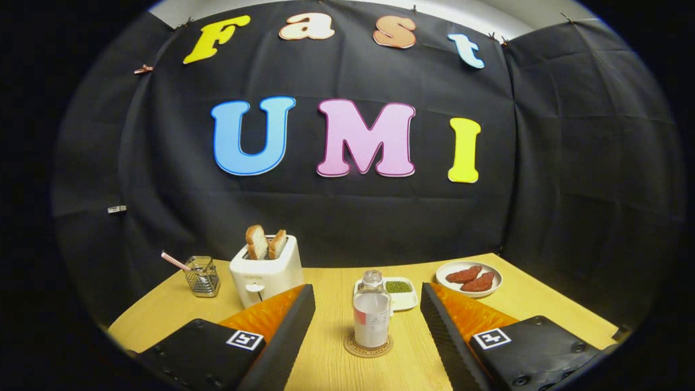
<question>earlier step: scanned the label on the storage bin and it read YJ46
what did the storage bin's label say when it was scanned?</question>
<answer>YJ46</answer>
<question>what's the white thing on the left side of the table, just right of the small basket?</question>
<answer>it's a toaster with slices of bread sticking out of the top.</answer>
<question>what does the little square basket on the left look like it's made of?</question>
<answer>metal wire</answer>
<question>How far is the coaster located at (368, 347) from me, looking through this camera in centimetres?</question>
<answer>28.8 cm</answer>
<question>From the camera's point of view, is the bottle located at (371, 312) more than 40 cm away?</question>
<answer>no</answer>
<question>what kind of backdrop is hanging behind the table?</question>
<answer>it's a black cloth backdrop with big colourful letters on it.</answer>
